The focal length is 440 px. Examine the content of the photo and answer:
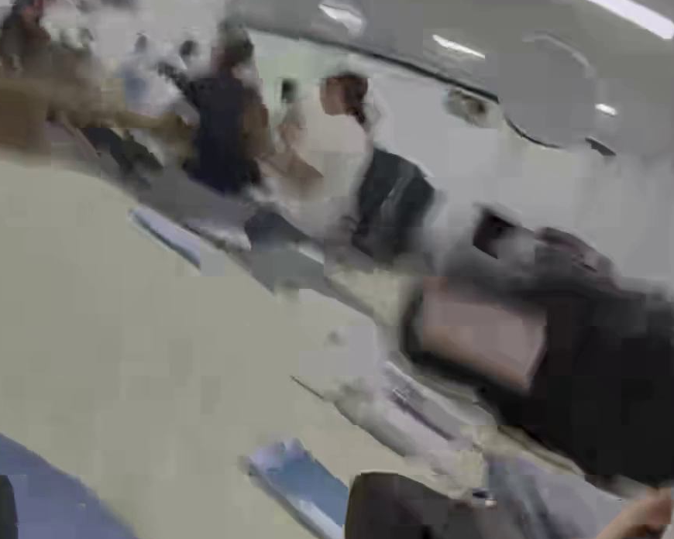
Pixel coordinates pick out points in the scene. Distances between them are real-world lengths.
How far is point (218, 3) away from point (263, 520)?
7399 mm

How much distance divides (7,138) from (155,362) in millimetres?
1731

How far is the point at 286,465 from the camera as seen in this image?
1.200ft

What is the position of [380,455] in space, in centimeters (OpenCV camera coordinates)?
(6.0, 20.5, 47.8)

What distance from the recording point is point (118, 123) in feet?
4.531

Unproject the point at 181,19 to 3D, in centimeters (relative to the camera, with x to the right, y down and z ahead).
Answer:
(-204.6, -379.6, 566.7)

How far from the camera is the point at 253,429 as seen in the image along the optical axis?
1.310 feet

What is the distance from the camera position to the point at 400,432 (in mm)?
513

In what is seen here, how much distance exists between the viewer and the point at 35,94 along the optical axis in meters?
1.060

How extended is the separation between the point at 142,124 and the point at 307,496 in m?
1.498

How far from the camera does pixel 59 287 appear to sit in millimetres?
434

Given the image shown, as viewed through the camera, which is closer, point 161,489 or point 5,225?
point 161,489

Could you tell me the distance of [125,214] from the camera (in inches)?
33.18

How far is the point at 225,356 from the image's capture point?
1.640 ft

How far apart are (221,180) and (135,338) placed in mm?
1239

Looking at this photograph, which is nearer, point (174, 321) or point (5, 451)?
point (5, 451)

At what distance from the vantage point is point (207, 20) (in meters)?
6.054

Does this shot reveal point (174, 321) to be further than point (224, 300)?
No

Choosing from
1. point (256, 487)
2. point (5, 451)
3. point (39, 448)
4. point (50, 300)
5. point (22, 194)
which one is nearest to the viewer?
point (5, 451)

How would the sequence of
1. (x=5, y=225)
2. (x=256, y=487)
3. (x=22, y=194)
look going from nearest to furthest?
(x=256, y=487), (x=5, y=225), (x=22, y=194)

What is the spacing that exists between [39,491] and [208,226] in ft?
4.753

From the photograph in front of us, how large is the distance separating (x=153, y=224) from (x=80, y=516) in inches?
28.37

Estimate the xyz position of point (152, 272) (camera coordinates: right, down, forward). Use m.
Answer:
(-0.277, 0.004, 0.625)
